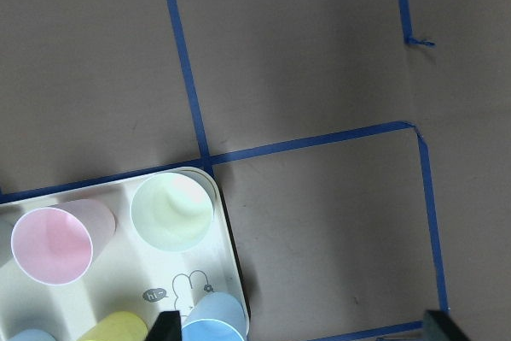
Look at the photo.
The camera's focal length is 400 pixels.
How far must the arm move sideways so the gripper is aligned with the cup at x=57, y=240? left by 0.242 meters
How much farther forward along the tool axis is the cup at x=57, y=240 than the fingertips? roughly 0.249 meters
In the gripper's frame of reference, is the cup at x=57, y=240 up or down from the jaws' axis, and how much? down by 0.039 meters
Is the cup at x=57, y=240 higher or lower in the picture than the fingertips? higher
